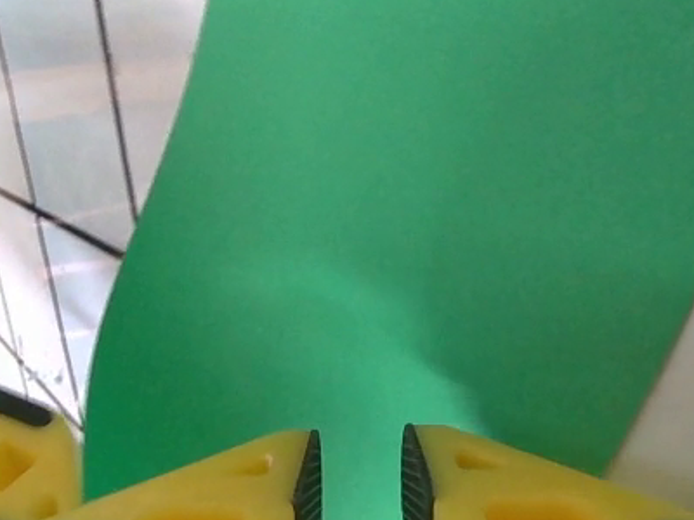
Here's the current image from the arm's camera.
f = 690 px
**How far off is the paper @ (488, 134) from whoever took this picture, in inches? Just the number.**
3.4

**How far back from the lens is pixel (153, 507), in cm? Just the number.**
7.2

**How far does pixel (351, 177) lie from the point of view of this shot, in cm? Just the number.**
10.9

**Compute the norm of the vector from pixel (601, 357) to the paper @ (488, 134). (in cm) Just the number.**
3.1

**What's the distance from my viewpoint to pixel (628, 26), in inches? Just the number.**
2.7

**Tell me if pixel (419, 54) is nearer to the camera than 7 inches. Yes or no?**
Yes.

